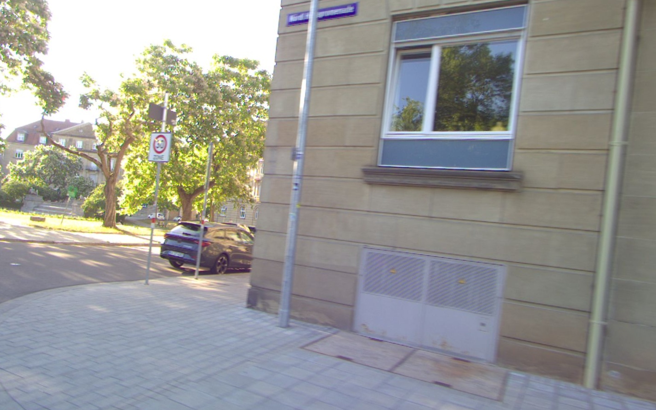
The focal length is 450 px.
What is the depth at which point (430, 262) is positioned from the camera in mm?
6281

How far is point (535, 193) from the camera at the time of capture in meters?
5.77

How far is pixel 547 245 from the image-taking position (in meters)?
5.70

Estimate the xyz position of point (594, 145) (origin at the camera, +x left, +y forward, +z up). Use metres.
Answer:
(-3.07, 5.59, 0.65)

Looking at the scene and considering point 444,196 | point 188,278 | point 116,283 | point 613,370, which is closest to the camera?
point 613,370

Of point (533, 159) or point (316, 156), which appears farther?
point (316, 156)

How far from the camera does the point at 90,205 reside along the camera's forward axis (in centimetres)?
6361

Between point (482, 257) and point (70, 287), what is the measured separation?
7123mm

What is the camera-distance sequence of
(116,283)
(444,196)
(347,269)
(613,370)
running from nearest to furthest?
(613,370)
(444,196)
(347,269)
(116,283)

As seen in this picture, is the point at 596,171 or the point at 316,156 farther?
the point at 316,156

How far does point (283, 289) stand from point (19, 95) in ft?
89.1

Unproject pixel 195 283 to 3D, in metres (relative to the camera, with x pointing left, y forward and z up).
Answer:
(2.98, 9.91, -1.69)

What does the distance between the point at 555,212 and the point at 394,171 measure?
6.59 ft

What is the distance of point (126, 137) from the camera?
25.2m

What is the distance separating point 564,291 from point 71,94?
2541 centimetres

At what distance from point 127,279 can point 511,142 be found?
8170 millimetres

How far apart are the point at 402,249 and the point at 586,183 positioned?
2299 mm

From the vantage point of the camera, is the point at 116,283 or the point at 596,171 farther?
the point at 116,283

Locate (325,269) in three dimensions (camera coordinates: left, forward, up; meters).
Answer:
(0.06, 6.89, -0.95)

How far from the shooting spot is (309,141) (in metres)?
7.16

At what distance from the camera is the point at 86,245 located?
17.3 m

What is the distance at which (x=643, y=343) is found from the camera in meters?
5.20

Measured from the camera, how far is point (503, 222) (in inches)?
233
